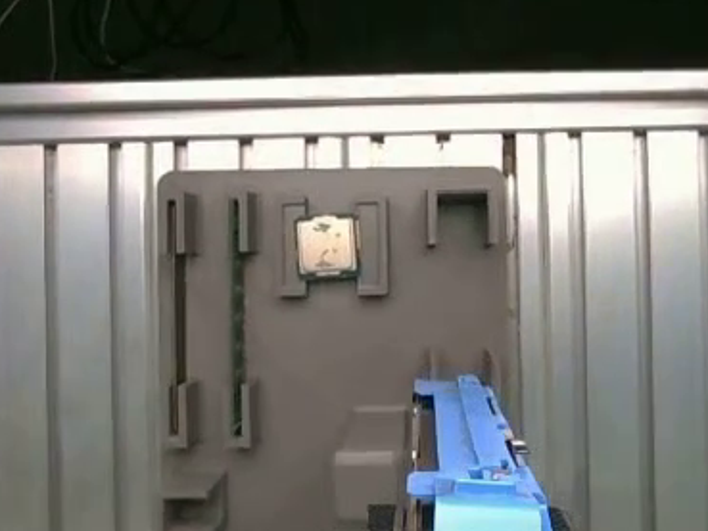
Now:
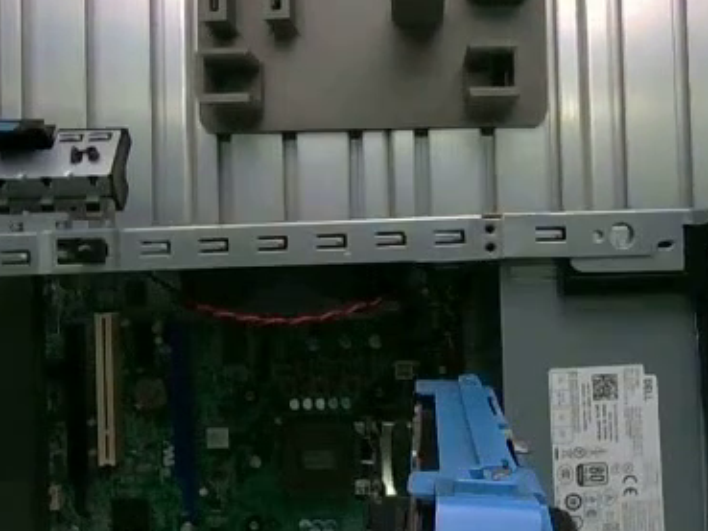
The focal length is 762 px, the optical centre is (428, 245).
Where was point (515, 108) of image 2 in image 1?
hidden
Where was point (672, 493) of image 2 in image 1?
out of view
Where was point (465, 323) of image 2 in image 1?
out of view
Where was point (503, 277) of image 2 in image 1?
out of view
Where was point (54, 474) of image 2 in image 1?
out of view
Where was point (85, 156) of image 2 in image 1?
out of view
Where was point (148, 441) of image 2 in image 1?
out of view
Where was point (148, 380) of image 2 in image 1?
out of view
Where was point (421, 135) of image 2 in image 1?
out of view
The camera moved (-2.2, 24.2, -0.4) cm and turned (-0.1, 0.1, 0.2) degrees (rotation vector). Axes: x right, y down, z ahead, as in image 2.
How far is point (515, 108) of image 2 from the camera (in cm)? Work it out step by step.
Match in image 1: hidden, so can't triangulate
Depth ≈ 45.5 cm
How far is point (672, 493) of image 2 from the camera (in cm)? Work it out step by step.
Match in image 1: out of view, so can't triangulate
Depth ≈ 29.7 cm
